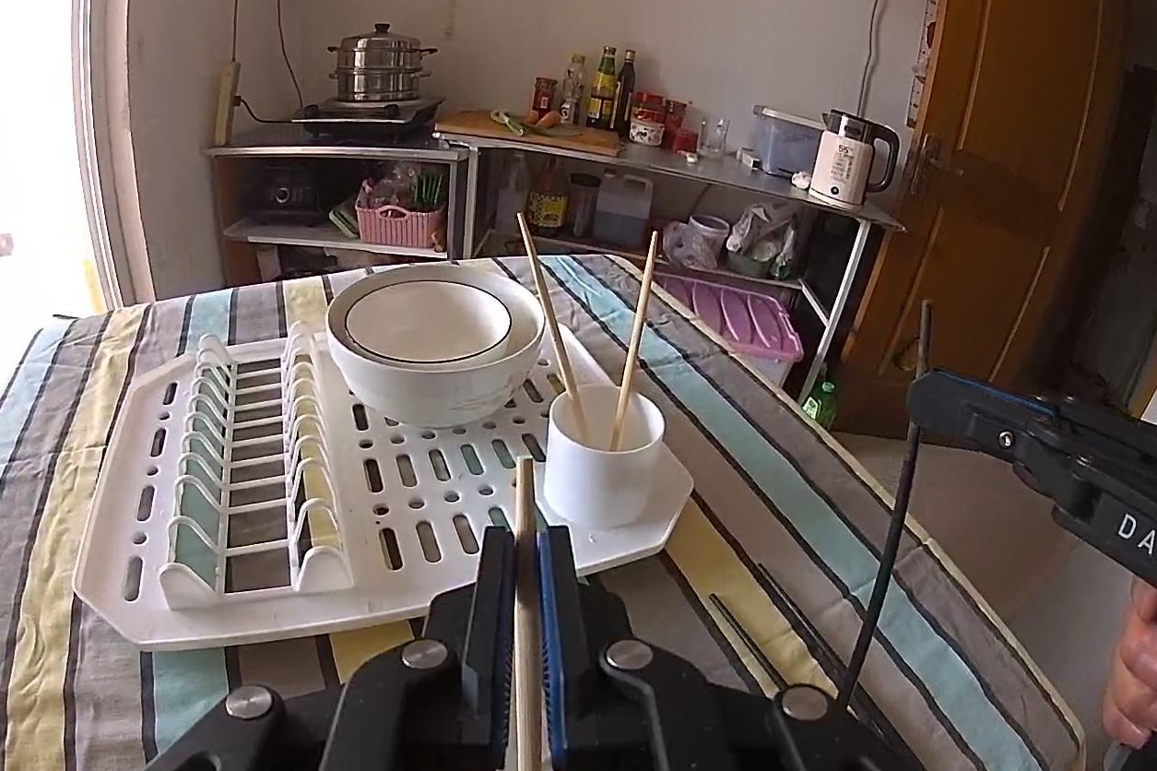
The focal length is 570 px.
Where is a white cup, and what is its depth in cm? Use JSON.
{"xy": [590, 485], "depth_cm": 32.1}
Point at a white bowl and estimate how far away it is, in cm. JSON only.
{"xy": [467, 389], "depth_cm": 35.5}
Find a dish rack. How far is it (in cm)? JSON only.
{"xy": [257, 506], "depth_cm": 32.4}
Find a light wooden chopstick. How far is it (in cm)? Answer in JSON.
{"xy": [616, 435], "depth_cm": 33.1}
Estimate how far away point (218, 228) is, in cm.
141.2
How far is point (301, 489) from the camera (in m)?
0.34
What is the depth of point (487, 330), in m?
0.41
